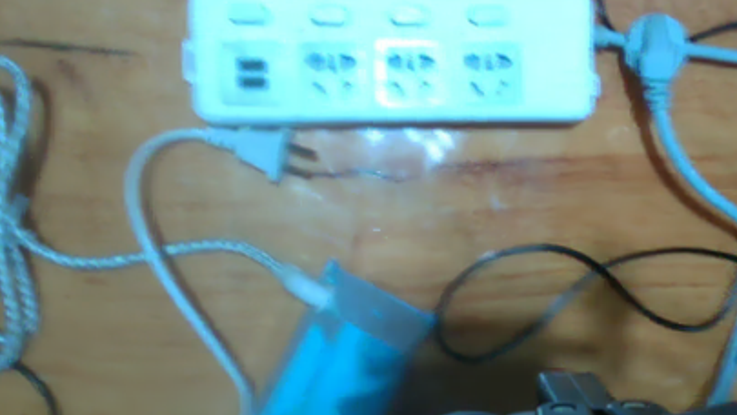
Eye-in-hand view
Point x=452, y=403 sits 18.8 in from the camera.
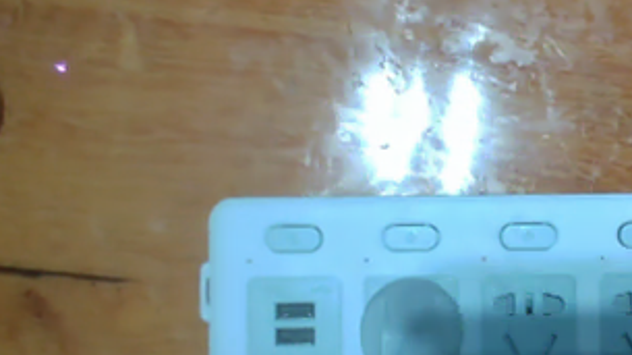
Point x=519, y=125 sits 14.2 in from the camera.
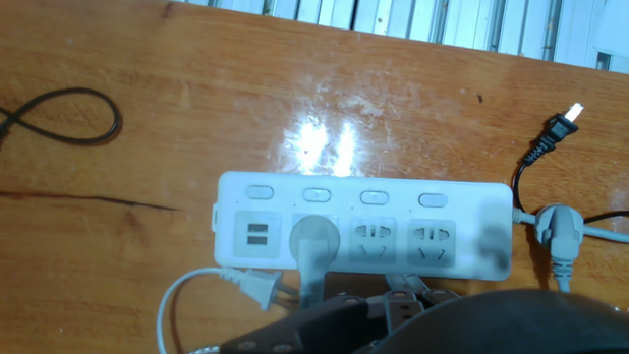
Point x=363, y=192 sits 13.1 in from the camera.
